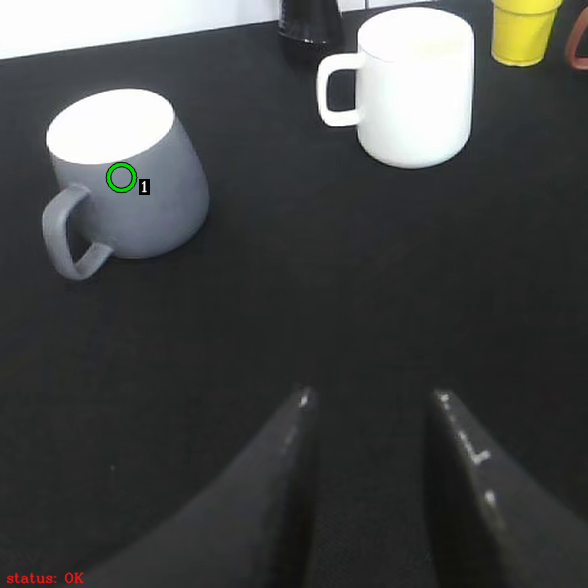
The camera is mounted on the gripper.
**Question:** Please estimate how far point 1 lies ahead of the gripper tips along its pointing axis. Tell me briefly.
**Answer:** Close to 25 cm.

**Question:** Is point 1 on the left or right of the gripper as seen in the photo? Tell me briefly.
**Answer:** Looks like left.

